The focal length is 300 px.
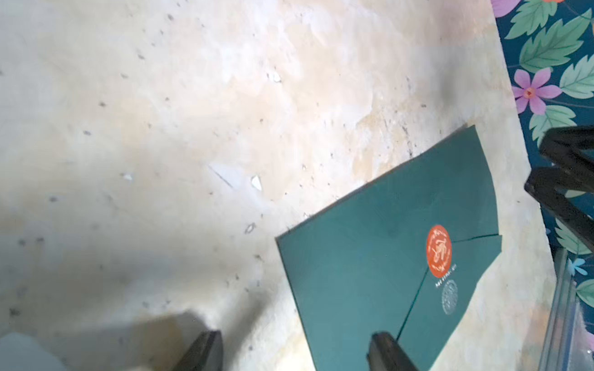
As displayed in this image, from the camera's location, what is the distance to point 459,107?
243mm

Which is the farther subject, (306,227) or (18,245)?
(306,227)

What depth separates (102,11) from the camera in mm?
84

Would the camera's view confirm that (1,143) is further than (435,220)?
No

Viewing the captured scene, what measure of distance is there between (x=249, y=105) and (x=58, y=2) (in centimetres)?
5.8

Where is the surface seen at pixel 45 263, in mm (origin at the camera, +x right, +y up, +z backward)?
(-59, -17, -73)

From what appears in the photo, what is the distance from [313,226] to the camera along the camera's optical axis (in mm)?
127

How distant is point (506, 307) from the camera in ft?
0.894

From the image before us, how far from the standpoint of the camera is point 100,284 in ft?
0.259

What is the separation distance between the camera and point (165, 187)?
91 mm

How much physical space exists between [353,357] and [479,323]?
0.151 m

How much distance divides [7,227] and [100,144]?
1.02 inches

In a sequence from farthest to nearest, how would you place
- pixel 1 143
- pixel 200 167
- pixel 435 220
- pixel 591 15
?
pixel 591 15 > pixel 435 220 > pixel 200 167 > pixel 1 143

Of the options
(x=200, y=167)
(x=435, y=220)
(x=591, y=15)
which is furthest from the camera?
(x=591, y=15)

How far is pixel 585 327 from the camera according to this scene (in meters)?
0.473

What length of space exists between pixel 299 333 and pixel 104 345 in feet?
0.210

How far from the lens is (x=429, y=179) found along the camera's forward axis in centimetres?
19.9

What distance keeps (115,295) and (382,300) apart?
0.388 ft

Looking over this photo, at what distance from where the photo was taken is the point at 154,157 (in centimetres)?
8.9

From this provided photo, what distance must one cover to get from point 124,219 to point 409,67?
182mm

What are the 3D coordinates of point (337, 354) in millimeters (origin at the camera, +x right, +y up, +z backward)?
(17, -66, -129)

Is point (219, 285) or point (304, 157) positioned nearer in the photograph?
point (219, 285)

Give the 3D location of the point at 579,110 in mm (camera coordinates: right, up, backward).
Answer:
(375, 94, -395)
